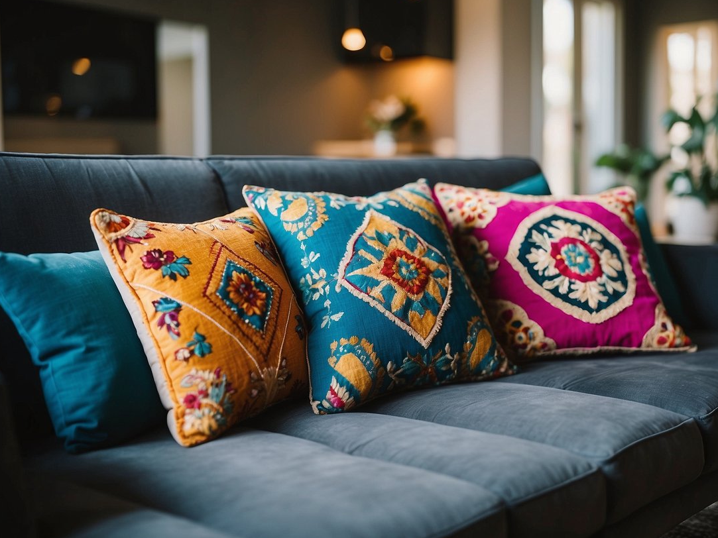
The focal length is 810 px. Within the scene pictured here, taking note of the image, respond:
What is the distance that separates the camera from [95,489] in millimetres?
1047

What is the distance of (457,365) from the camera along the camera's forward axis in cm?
150

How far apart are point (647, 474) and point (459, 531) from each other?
1.53ft

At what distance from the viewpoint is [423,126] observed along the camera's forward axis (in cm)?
574

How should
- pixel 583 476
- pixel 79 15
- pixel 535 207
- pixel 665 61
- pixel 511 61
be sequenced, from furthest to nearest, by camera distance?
pixel 665 61 → pixel 511 61 → pixel 79 15 → pixel 535 207 → pixel 583 476

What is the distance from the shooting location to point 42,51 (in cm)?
416

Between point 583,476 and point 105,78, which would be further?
point 105,78

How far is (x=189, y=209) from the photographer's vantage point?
1624mm

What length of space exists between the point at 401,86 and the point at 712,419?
4706 millimetres

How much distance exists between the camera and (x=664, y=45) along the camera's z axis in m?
7.31

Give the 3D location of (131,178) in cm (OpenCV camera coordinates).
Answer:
(-44, -18, 158)

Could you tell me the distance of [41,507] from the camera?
98cm

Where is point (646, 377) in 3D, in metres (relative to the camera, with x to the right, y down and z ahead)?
(0.55, 0.21, 1.56)

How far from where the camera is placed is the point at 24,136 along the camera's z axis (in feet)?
13.5

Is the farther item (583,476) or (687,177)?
(687,177)

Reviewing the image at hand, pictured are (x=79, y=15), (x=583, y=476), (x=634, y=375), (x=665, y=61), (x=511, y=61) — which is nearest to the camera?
(x=583, y=476)

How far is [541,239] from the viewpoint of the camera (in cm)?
182

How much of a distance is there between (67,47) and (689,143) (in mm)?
3596

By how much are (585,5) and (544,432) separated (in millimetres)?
6298

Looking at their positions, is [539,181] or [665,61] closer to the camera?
[539,181]

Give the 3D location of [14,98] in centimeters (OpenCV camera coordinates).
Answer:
(-171, -85, 404)

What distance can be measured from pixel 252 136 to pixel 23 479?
14.8ft

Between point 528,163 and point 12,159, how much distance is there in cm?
159
